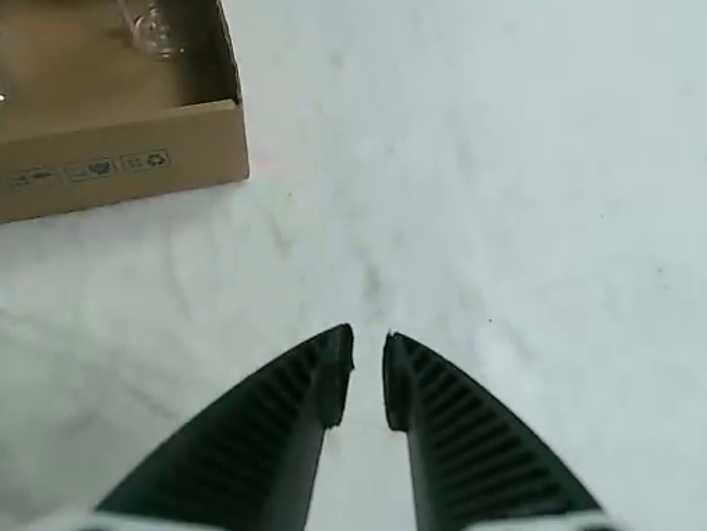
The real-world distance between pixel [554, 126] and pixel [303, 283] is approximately 16 cm.
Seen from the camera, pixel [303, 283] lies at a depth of 28 cm.
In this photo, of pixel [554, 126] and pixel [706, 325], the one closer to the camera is pixel [706, 325].
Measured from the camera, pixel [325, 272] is 28 cm away.
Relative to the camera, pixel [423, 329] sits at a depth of 27 cm.
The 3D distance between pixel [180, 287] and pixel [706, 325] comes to 23 cm.
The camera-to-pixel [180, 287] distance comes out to 27 cm.
